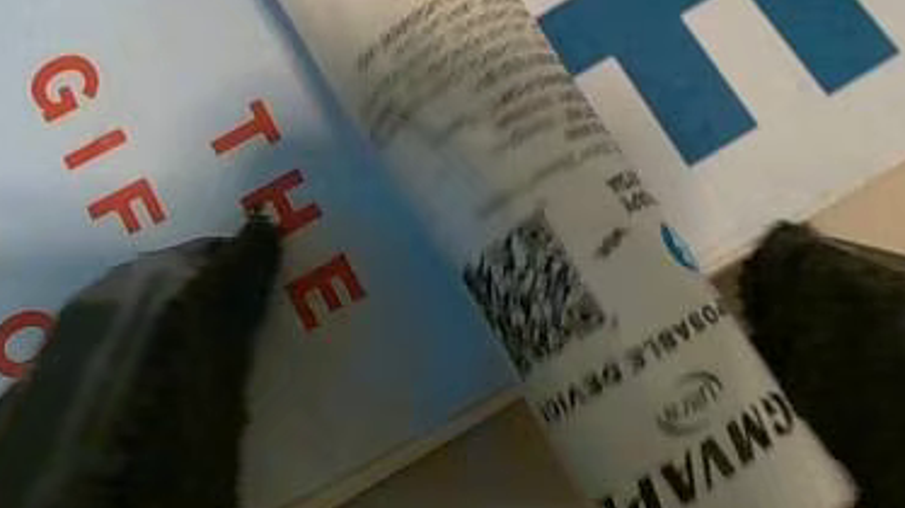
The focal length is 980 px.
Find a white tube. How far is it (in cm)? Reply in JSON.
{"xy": [676, 431], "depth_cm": 8.1}
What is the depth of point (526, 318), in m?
0.088
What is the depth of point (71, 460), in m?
0.062
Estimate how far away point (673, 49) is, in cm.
11.2
